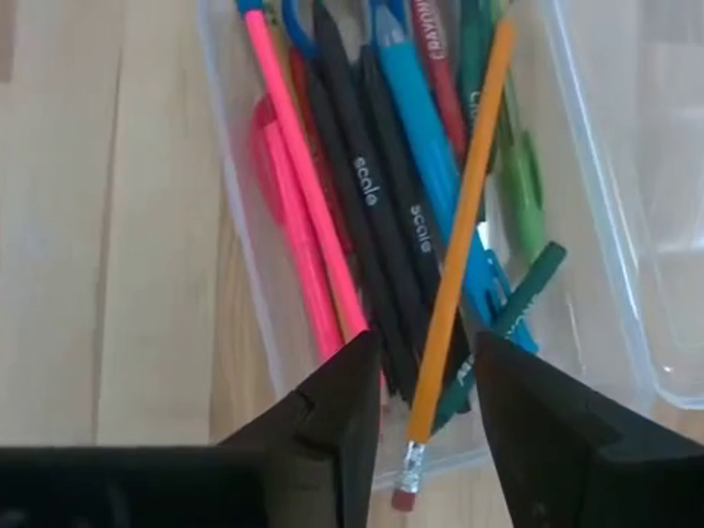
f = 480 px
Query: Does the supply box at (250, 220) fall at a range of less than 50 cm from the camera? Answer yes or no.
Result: yes
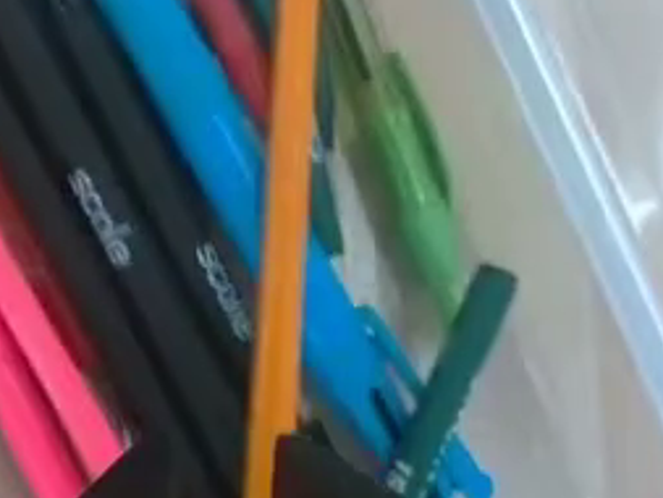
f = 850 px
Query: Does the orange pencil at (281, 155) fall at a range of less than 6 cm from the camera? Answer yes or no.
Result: no
